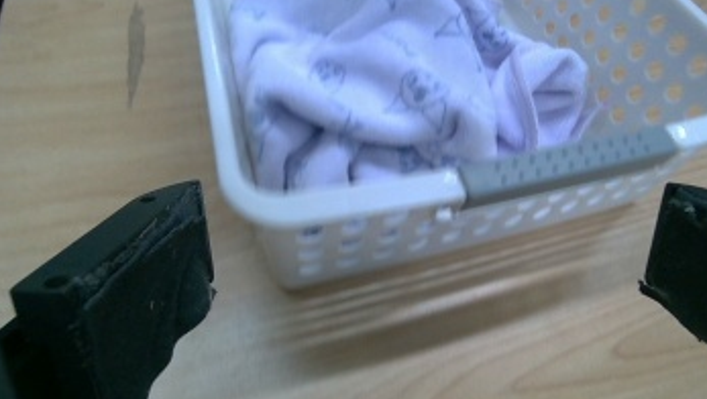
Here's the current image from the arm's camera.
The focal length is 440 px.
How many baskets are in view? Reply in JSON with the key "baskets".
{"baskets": 1}
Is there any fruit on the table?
No, there is no fruit.
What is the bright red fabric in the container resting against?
The fabric isn't bright red; it is pale lavender, and it rests against the inside of the white container.
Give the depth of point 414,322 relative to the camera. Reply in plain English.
Its depth is about 18.6 centimeters.
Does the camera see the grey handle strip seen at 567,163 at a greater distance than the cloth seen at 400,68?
No.
